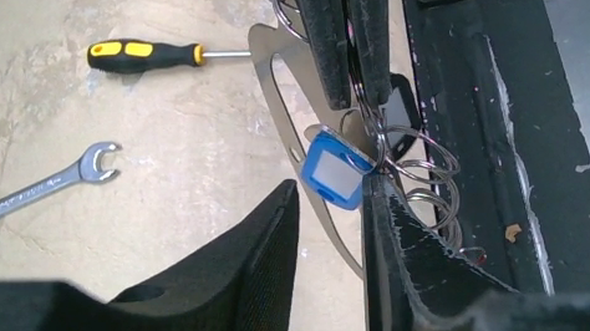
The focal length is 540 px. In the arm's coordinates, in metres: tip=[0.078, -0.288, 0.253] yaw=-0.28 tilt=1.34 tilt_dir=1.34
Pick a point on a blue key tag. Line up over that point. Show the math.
Blue key tag: pixel (336, 164)
Where the gripper would land: (336, 185)
Offset right in the image ≈ 0.004 m
Offset up in the image ≈ 0.001 m
Image right, in the arm's axes = (cos(yaw), sin(yaw)) = (cos(-0.28), sin(-0.28)) = (0.961, -0.276)
Image up, in the arm's axes = (-sin(yaw), cos(yaw)) = (0.276, 0.961)
Move = offset right × image right + offset up × image up = 0.004 × (0.961, -0.276) + 0.001 × (0.276, 0.961) = (0.004, 0.000) m
Target = tip + move = (0.078, -0.288) + (0.004, 0.000) = (0.082, -0.288) m
Distance to move = √(0.004² + 0.000²) = 0.004 m
Lined up to begin with (within 0.02 m)? 0.004 < 0.02, so yes
